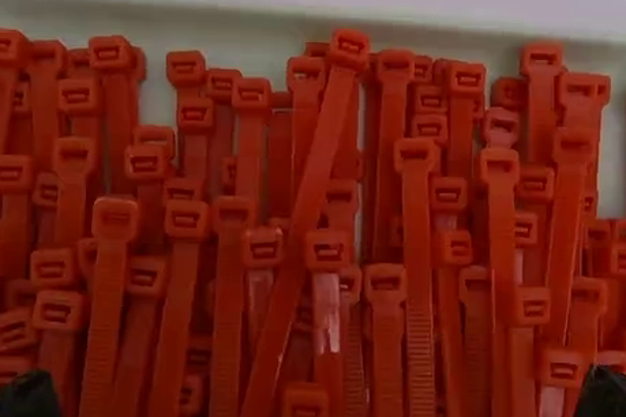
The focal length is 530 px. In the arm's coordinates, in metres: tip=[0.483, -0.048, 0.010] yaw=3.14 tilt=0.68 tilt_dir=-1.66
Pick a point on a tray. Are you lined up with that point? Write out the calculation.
Tray: at (252, 41)
Going straight down, the gripper lands at: (316, 389)
Error right in the picture ~ -0.015 m
Error up in the picture ~ 0.084 m
Picture right, in the arm's axes = (cos(yaw), sin(yaw)) = (cos(3.14), sin(3.14)) = (-1.000, 0.002)
Picture up, in the arm's axes = (-sin(yaw), cos(yaw)) = (-0.002, -1.000)
Move = error right * picture right + error up * picture up = -0.015 * (-1.000, 0.002) + 0.084 * (-0.002, -1.000) = (0.015, -0.084) m
Target = tip + move = (0.483, -0.048) + (0.015, -0.084) = (0.498, -0.132) m
Distance to move = sqrt(0.015**2 + (-0.084)**2) = 0.085 m
Lined up (within 0.02 m)? 0.085 >= 0.02, so no
